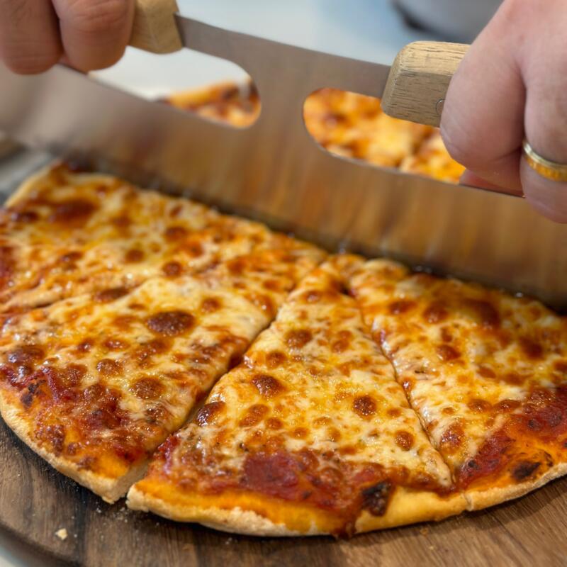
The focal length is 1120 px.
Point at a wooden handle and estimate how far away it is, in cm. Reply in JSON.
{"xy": [422, 81], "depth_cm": 37.8}
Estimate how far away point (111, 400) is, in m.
0.38
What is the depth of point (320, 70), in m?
0.42
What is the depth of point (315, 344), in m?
0.41
